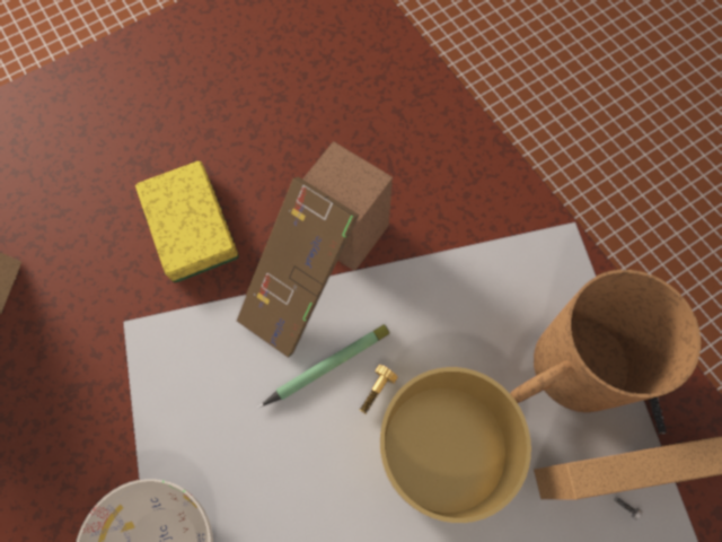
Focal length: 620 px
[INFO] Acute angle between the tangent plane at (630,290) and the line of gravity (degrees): 2
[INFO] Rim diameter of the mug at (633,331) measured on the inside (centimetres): 8.7
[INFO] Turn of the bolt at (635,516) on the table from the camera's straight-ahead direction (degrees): 51
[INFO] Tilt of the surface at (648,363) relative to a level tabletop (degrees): 87
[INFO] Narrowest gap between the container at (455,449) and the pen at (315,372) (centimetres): 5.2
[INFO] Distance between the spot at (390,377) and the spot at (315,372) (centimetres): 6.4
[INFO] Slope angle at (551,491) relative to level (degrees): 90
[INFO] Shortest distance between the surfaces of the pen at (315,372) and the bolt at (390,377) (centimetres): 1.9
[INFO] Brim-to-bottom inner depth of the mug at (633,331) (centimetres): 11.1
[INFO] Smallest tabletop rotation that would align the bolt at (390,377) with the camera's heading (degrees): 34
